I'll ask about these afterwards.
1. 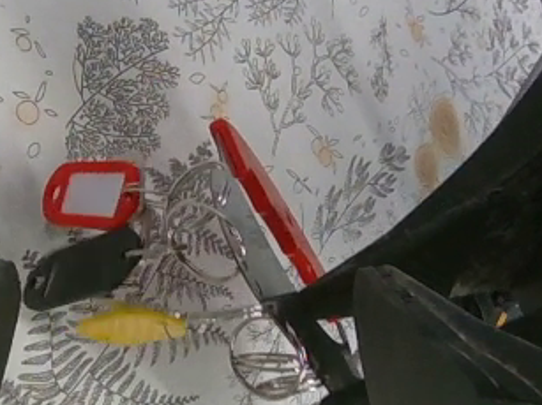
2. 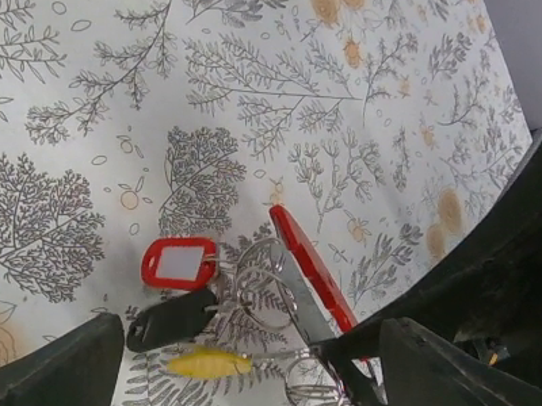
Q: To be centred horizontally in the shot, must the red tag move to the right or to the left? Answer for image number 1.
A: right
